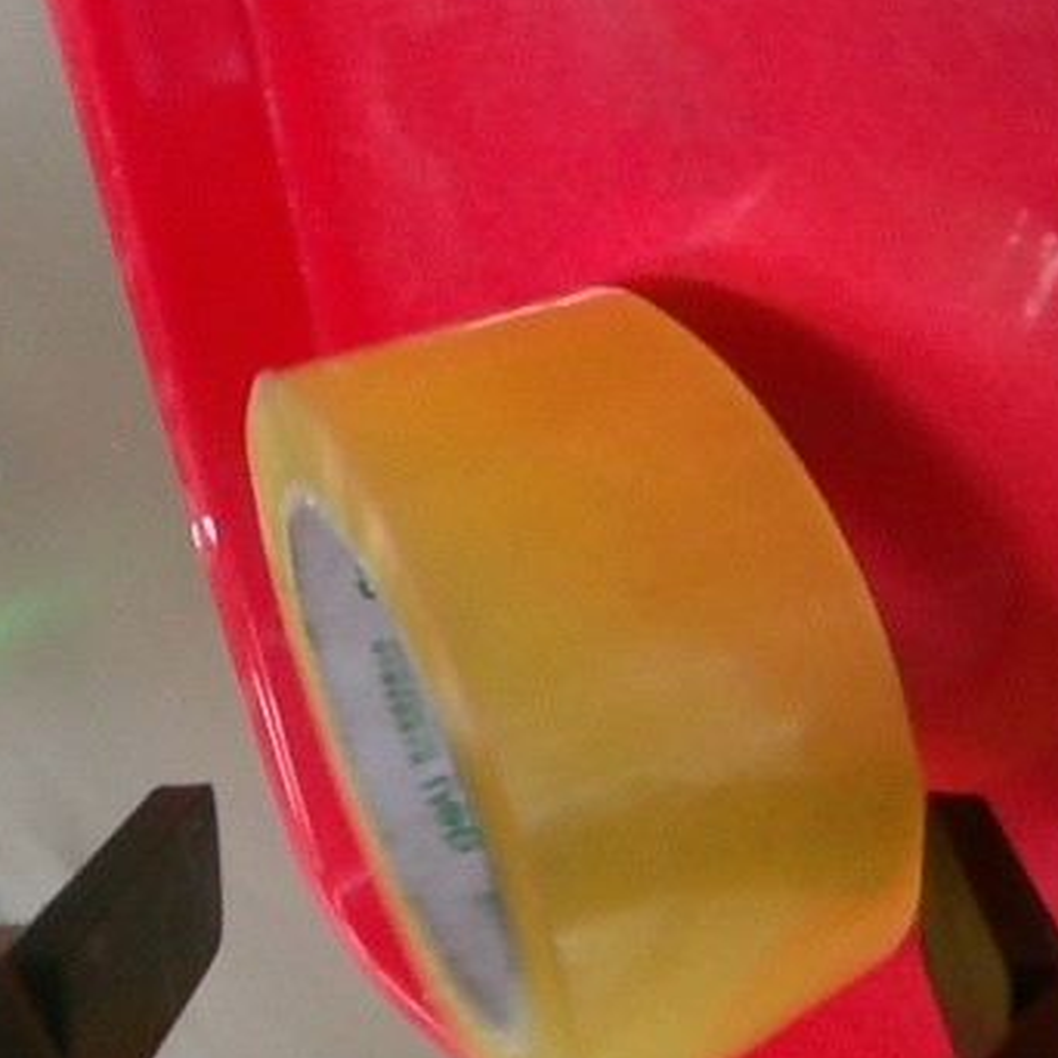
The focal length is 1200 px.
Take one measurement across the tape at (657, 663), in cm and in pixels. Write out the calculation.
True size ≈ 10.0 cm
Opposite edges: (474, 323), (738, 1056)
Size in pixels = √((738 - 474)² + (1056 - 323)²) = 779 px
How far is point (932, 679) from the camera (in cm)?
17.8
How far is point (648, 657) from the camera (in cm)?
13.2
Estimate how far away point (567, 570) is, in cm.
13.4
